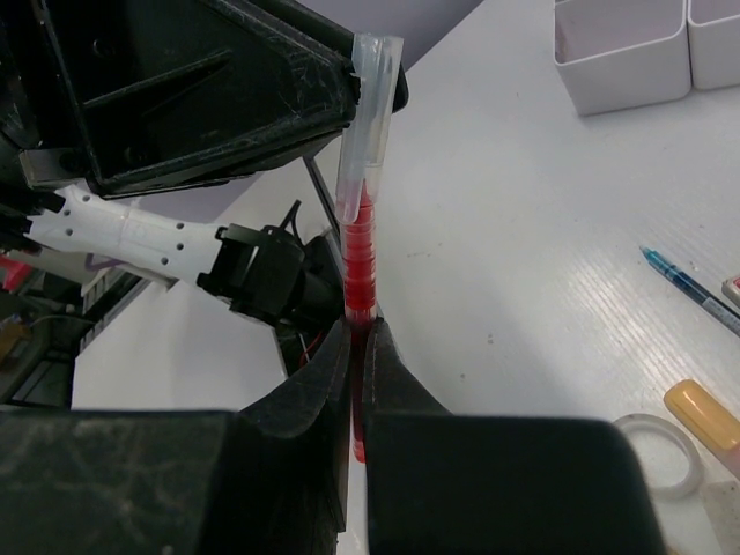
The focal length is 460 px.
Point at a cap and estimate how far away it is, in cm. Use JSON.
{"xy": [689, 401], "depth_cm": 28.3}
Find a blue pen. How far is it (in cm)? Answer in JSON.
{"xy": [697, 294], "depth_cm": 31.1}
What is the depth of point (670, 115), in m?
0.378
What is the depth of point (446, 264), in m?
0.452
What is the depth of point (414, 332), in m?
0.444
